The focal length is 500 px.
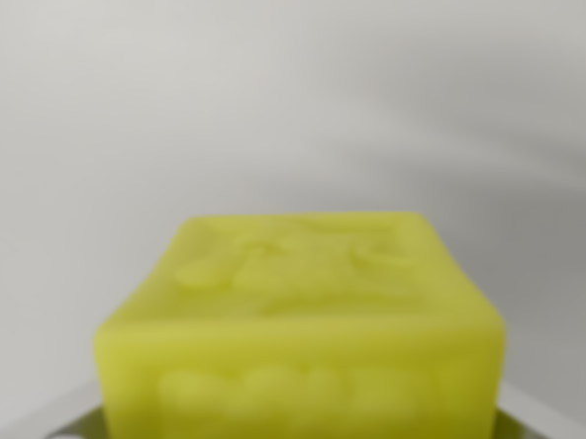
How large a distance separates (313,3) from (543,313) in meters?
0.215

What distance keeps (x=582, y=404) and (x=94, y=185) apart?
1.028ft

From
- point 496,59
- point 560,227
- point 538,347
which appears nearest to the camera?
point 496,59

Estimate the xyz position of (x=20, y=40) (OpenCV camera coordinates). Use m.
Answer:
(-0.136, -0.090, 0.255)

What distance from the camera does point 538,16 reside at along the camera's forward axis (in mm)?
244

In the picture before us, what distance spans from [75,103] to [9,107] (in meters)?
0.034

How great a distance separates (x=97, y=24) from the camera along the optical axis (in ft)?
0.825

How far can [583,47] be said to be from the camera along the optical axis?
0.812ft

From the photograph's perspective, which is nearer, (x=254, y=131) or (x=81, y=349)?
(x=254, y=131)

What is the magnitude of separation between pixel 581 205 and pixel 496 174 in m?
0.051

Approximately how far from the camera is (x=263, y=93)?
0.258 meters

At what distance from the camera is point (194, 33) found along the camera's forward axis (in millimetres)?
251

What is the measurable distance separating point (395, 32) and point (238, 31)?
0.078m

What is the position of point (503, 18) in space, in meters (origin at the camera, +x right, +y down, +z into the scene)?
(0.104, -0.099, 0.245)

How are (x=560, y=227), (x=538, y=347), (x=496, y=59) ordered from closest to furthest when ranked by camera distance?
(x=496, y=59), (x=560, y=227), (x=538, y=347)

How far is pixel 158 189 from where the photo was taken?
275mm

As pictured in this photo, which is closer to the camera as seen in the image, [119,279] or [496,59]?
[496,59]

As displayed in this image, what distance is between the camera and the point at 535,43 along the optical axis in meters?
0.248

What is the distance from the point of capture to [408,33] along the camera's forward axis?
0.248 meters

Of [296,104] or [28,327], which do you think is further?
[28,327]

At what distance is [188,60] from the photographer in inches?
10.04

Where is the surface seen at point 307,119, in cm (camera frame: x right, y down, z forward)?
(0.8, -5.3, 26.1)

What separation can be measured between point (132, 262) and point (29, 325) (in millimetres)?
75
